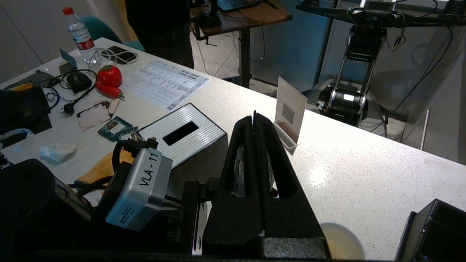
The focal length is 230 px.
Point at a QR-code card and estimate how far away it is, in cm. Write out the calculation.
Position in the image: (117, 124)
Opposite edges: (105, 137), (124, 120)
Size in the image = √((124 − 105)² + (137 − 120)²) = 25 px
Actual size ≈ 7.4 cm
Depth = focal length × actual size / size in the image = 230 × 7.4 / 25 = 68.1 cm
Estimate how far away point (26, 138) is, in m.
0.715
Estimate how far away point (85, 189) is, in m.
0.555
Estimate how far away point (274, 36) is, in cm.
178.2
